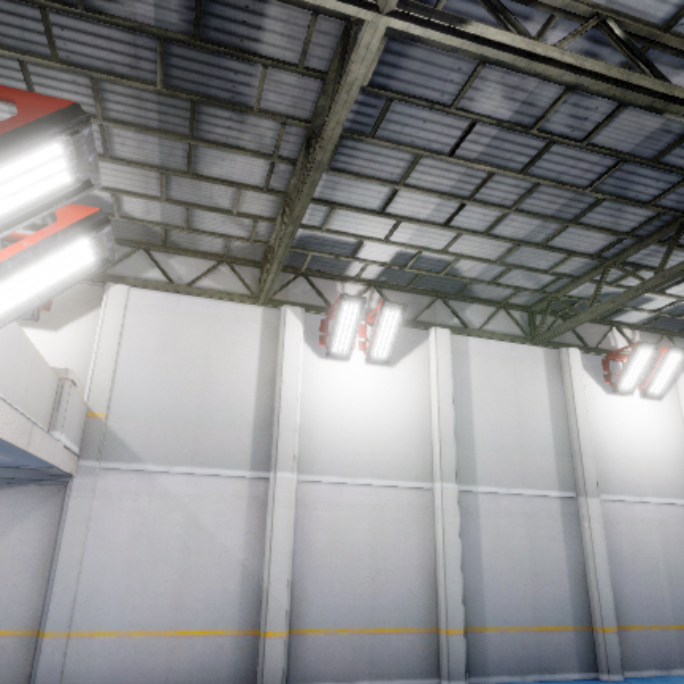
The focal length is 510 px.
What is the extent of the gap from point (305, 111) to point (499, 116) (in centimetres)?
302

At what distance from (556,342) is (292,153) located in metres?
9.37

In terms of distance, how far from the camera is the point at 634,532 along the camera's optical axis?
521 inches

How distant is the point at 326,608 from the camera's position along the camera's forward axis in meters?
10.3

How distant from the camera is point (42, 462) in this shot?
747 cm

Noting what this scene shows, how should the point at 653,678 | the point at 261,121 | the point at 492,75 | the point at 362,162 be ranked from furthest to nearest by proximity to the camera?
the point at 653,678, the point at 362,162, the point at 261,121, the point at 492,75

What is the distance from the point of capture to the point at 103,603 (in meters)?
9.10

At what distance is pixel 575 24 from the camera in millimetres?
6728

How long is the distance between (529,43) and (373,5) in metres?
1.84

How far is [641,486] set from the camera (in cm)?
1377

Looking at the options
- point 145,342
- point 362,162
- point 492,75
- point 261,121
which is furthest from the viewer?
point 145,342

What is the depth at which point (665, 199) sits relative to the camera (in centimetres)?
1003

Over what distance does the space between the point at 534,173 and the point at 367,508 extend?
7559 mm

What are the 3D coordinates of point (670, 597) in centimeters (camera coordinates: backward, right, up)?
(-1292, 822, -644)

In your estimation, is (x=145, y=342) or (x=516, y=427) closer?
(x=145, y=342)

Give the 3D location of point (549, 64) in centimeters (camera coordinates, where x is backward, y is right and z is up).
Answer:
(-589, 231, 309)

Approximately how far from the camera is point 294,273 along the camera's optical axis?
41.6ft

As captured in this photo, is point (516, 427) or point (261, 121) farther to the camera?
point (516, 427)

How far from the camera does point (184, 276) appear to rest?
1177 centimetres

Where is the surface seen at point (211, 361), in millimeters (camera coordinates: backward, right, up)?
(-11255, -2938, -441)

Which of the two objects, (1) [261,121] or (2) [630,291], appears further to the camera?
(2) [630,291]

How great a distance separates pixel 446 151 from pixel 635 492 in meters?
10.5

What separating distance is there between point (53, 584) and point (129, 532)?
1512 mm
